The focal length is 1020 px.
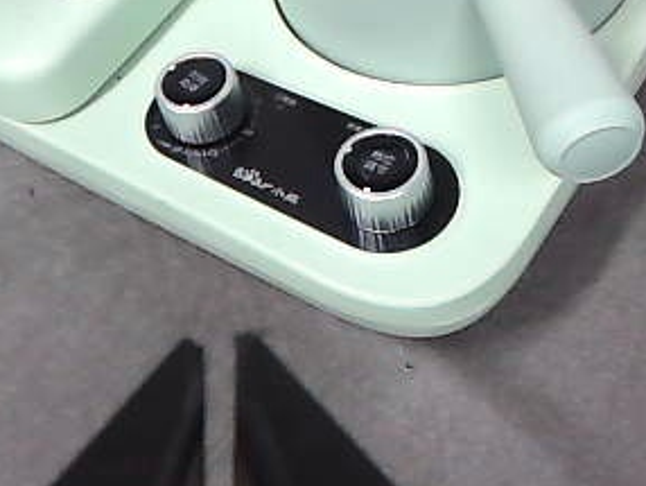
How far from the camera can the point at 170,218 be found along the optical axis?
0.397 meters

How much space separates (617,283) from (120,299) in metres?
0.199

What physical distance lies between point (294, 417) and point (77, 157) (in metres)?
0.326

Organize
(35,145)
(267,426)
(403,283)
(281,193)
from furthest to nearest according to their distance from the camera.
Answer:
(35,145) → (281,193) → (403,283) → (267,426)

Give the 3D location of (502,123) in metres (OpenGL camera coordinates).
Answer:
(0.067, 0.045, -0.386)

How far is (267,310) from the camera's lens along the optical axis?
420 mm

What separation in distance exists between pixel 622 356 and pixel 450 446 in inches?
2.80

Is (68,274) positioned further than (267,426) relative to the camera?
Yes

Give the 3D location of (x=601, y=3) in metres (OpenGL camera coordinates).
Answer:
(0.106, 0.092, -0.396)

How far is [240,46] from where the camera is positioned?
0.429 metres

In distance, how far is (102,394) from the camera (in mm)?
408

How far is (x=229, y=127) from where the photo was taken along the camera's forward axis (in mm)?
396

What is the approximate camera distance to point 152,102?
1.353 feet

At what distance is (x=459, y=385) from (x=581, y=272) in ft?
0.221

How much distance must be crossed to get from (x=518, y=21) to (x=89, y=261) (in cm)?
21.7

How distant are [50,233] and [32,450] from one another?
4.04 inches

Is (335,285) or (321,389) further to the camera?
(321,389)

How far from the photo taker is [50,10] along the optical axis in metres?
0.410

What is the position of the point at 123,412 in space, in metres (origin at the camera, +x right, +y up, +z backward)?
(-0.020, -0.017, -0.102)

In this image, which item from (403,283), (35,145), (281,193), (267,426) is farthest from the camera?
(35,145)

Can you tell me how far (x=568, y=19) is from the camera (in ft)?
1.074

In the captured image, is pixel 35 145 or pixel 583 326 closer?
pixel 583 326

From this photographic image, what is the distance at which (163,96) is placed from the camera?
0.392m
